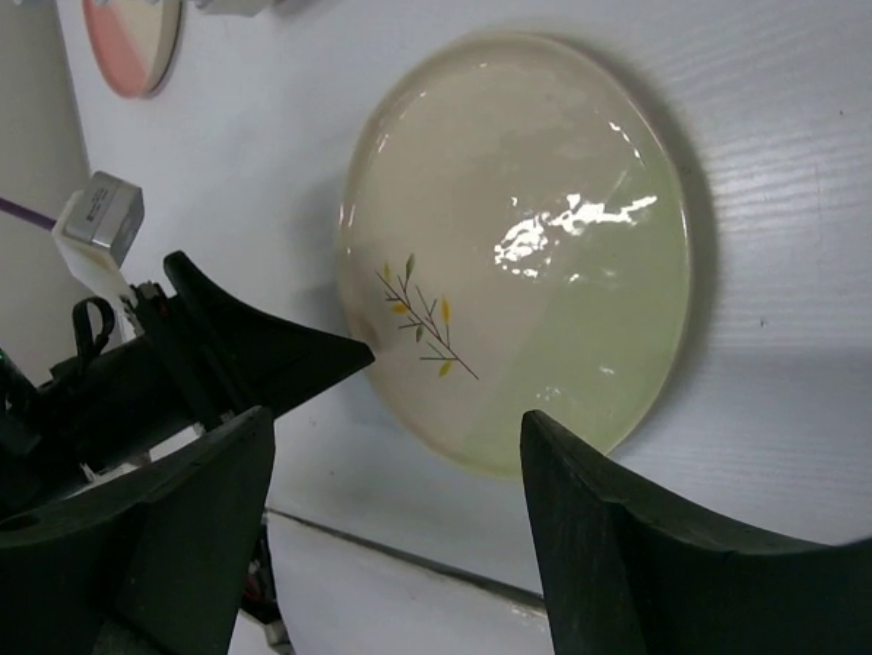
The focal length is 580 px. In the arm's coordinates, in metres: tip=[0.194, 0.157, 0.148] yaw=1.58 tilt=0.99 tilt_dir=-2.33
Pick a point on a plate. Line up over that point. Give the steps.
Plate: pixel (513, 247)
Spot straight below the gripper: (631, 345)
Error right in the picture ≈ -0.062 m
Error up in the picture ≈ 0.035 m
Picture right, in the arm's axes = (cos(yaw), sin(yaw)) = (cos(1.58), sin(1.58)) = (-0.009, 1.000)
Picture up, in the arm's axes = (-sin(yaw), cos(yaw)) = (-1.000, -0.009)
Move = error right × picture right + error up × picture up = -0.062 × (-0.009, 1.000) + 0.035 × (-1.000, -0.009) = (-0.034, -0.062) m
Goal = tip + move = (0.194, 0.157) + (-0.034, -0.062) = (0.160, 0.095) m
Distance to move = √((-0.034)² + (-0.062)²) = 0.071 m
Lined up before the move (within 0.02 m)? 0.071 ≥ 0.02, so no
